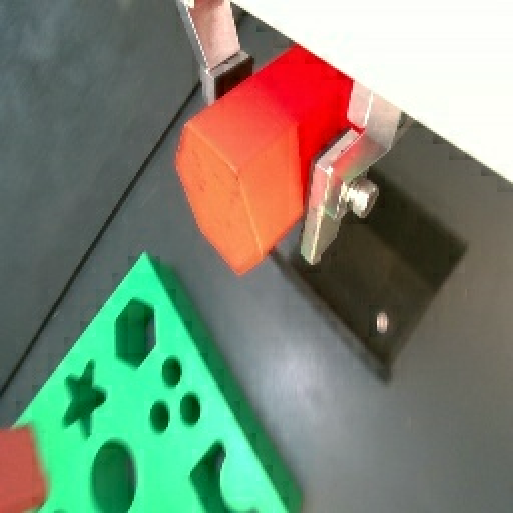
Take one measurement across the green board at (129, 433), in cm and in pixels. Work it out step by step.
Real span ~ 19.7 cm
Edges: (49, 480), (230, 376)
Apparent span = sqrt((230 - 49)**2 + (480 - 376)**2) = 209 px
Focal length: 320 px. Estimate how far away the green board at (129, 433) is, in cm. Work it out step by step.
Distance from the camera = focal length * real span / apparent span = 320 * 19.7 / 209 = 30.2 cm
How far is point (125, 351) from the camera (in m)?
0.324
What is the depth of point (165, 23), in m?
0.369
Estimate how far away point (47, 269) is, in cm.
39.3
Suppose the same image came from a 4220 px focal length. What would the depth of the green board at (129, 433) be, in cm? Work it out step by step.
Distance from the camera = focal length * real span / apparent span = 4220 * 19.7 / 209 = 397.8 cm
